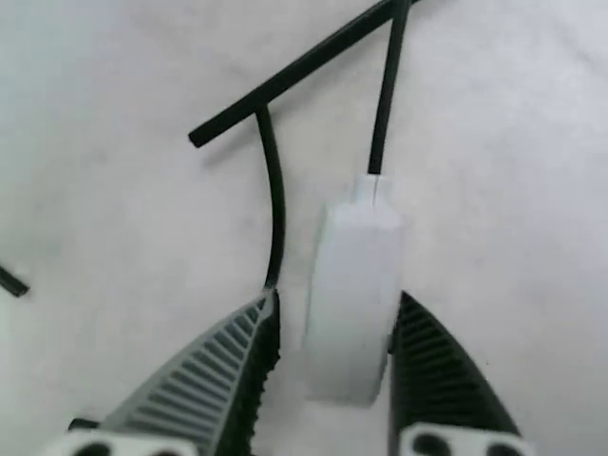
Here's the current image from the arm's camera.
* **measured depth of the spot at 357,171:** 12 cm
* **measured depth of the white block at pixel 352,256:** 10 cm
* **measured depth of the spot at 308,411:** 14 cm
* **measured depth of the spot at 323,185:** 12 cm
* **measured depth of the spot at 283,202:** 12 cm
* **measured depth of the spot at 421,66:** 11 cm
